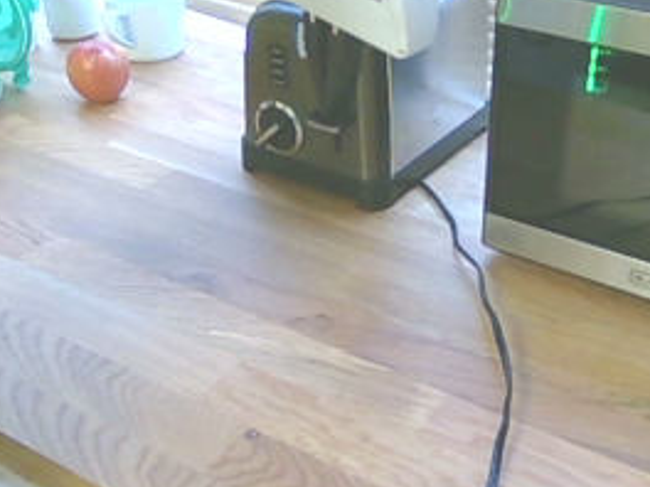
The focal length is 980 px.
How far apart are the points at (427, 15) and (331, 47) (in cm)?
11.3
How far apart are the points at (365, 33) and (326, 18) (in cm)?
5.5
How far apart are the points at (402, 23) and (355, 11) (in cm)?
5.4
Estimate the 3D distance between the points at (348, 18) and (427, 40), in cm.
7.0
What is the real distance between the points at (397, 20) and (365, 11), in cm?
3.7
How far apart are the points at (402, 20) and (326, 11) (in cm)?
9.1
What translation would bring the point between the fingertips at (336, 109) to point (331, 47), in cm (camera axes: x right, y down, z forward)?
-0.1, -4.7, -5.1
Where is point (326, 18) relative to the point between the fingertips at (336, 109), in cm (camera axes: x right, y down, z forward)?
-0.5, -7.0, -6.2
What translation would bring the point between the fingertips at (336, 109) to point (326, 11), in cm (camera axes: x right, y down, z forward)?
-0.3, -7.3, -7.9
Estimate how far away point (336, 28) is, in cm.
80.9
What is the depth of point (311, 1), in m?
0.804
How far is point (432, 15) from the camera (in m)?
0.749
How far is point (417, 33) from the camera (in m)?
0.744
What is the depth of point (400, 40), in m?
0.748
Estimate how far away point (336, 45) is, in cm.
81.8
